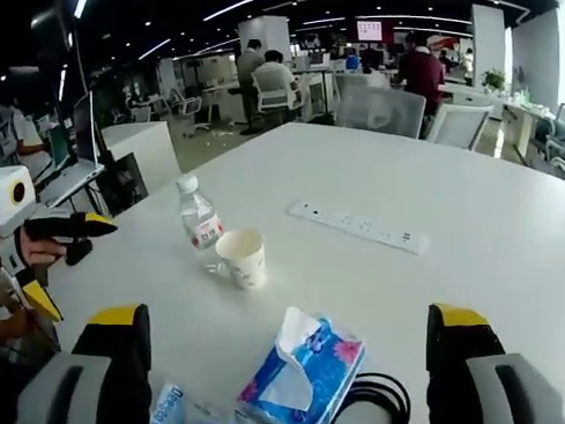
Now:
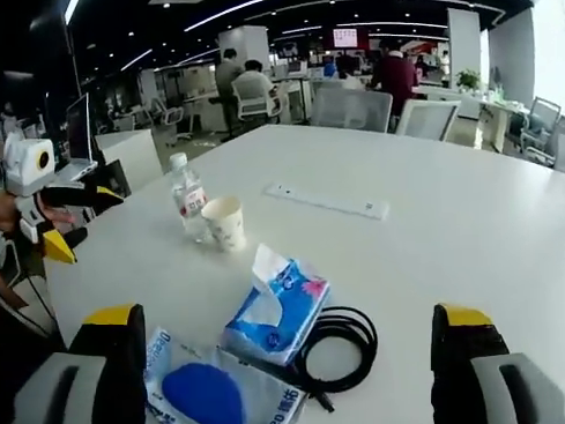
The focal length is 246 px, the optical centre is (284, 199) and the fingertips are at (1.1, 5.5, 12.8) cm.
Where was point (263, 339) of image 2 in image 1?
[288, 414]
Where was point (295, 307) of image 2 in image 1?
[325, 375]
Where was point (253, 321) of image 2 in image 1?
[278, 402]
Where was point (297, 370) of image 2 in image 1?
out of view
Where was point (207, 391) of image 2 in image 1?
out of view
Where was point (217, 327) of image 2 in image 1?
[235, 387]
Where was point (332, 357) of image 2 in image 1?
out of view
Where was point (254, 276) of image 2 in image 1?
[280, 347]
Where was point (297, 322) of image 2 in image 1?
[327, 395]
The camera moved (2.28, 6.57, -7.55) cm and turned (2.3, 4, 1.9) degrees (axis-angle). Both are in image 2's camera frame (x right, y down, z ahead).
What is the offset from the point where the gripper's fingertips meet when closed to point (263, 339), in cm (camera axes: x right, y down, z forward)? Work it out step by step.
Match in image 1: (288, 414)
Lens distortion: too large to triangulate
Estimated depth: about 23.5 cm
Right of the camera: about -2.2 cm
Down from the camera: about 15.2 cm
From the fingertips = (right, down, depth) - fingertips = (-2.2, 15.2, 23.5) - (1.1, 5.5, 12.8) = (-3.3, 9.7, 10.7) cm
Between the fingers? no
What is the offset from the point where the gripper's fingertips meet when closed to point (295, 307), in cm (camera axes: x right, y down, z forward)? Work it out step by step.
Match in image 1: (325, 375)
Lens distortion: too large to triangulate
Estimated depth: about 27.7 cm
Right of the camera: about 1.3 cm
Down from the camera: about 13.1 cm
From the fingertips = (right, down, depth) - fingertips = (1.3, 13.1, 27.7) - (1.1, 5.5, 12.8) = (0.2, 7.6, 14.9) cm
Between the fingers? no
